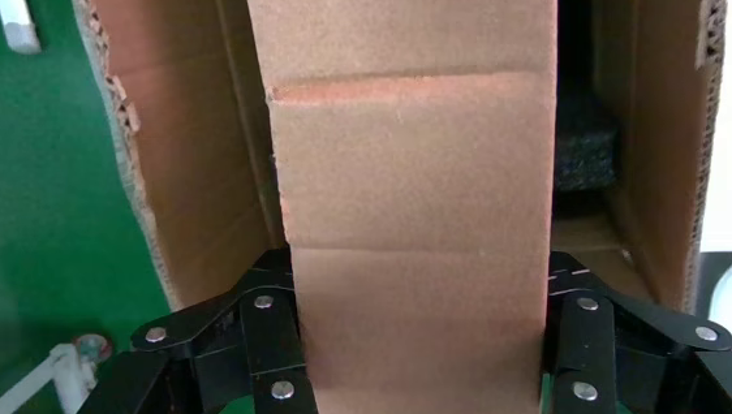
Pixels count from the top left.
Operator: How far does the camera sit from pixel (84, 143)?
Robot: 126.2 cm
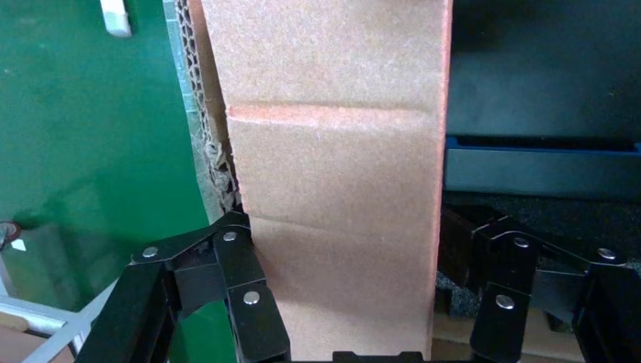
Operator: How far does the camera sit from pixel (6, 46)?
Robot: 117.3 cm
